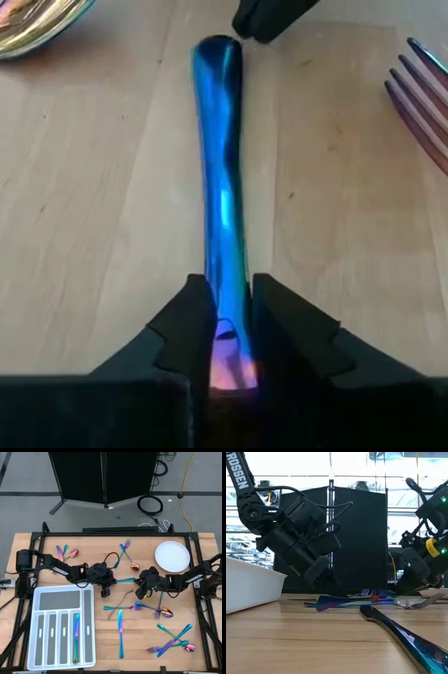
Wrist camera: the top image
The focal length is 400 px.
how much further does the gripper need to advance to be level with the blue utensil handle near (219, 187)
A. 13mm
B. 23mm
B
